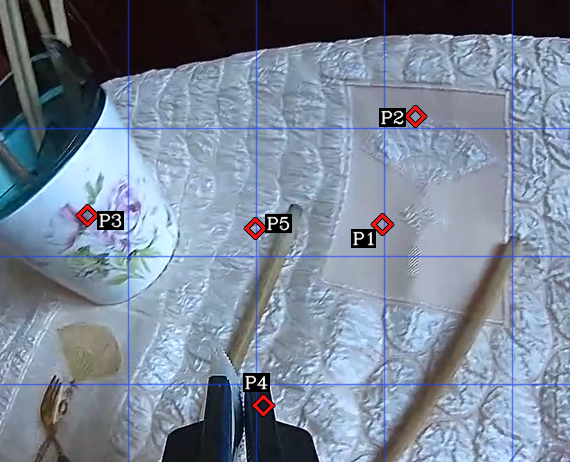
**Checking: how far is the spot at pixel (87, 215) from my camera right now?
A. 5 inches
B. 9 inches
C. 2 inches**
B

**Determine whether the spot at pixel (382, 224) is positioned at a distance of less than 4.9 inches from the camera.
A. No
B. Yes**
A

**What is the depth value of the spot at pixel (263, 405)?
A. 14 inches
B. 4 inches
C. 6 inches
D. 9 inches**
B

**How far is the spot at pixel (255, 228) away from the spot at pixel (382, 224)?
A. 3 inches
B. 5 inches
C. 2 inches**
A

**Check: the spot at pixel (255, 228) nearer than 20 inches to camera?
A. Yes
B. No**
A

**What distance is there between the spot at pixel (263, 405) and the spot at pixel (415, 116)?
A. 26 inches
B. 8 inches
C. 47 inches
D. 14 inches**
B

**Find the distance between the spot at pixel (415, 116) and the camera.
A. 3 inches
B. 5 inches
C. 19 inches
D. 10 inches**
D

